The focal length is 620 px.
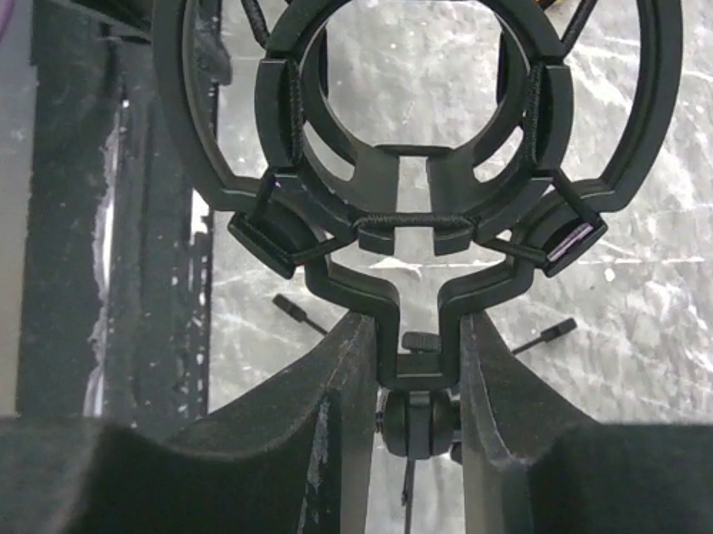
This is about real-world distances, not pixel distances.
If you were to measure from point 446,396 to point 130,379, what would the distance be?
12.56 inches

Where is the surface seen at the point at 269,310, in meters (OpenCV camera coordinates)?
(-0.054, 0.027, 0.408)

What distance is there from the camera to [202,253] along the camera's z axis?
0.417m

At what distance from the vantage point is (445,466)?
0.383m

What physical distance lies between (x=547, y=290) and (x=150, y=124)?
28.3cm

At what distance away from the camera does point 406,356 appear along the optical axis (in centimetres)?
14.2

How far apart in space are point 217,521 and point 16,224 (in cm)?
43.4

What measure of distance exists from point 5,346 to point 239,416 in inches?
15.71

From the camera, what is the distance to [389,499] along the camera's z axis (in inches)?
15.18

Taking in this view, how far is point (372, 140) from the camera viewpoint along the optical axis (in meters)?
0.409

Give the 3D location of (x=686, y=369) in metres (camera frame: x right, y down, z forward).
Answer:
(0.206, 0.065, 0.366)

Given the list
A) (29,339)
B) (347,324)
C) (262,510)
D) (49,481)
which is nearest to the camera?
(49,481)

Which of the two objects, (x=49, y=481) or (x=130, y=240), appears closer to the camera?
(x=49, y=481)

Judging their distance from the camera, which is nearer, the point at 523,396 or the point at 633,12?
the point at 523,396

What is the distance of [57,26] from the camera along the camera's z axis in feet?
1.454

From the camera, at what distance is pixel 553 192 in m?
0.118

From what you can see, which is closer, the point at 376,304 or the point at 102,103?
the point at 376,304

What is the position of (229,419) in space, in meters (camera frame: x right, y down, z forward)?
(-0.016, 0.019, 0.083)

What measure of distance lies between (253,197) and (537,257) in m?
0.057

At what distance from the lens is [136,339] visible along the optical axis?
1.364 feet

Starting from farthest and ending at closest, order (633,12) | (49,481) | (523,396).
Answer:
1. (633,12)
2. (523,396)
3. (49,481)

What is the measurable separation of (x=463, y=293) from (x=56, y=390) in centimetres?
35.9

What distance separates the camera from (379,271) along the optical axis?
0.400m
